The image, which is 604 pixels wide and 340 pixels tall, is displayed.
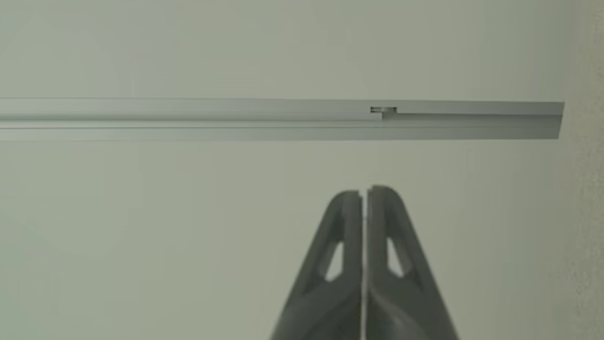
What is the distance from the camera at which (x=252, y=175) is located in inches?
30.95

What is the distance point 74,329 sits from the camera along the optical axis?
3.021 feet

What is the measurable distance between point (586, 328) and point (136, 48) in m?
0.596

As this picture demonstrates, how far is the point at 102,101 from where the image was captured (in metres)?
0.742

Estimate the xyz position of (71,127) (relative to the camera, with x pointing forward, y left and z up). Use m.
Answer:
(0.763, 0.301, 0.056)

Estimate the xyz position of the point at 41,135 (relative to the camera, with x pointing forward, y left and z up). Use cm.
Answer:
(77.4, 34.5, 4.6)

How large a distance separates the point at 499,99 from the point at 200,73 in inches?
15.09

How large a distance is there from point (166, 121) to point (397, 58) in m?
0.312

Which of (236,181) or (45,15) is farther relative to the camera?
(236,181)

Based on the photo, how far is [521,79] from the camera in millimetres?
686

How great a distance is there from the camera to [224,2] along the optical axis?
2.213ft

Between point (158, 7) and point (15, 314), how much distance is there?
0.552 meters

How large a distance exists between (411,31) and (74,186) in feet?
1.671

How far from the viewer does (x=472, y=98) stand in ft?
2.304

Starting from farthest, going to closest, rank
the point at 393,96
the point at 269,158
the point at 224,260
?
1. the point at 224,260
2. the point at 269,158
3. the point at 393,96

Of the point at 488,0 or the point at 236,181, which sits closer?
the point at 488,0

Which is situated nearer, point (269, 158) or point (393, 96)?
point (393, 96)

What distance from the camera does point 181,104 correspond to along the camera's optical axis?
2.416ft

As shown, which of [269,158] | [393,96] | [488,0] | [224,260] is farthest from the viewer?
[224,260]

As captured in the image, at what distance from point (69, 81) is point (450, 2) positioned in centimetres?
48.8

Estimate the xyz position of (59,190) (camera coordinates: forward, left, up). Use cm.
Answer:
(81.6, 33.8, -2.9)

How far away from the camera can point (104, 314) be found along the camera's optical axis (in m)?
0.904

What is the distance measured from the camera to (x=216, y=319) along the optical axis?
2.935 ft
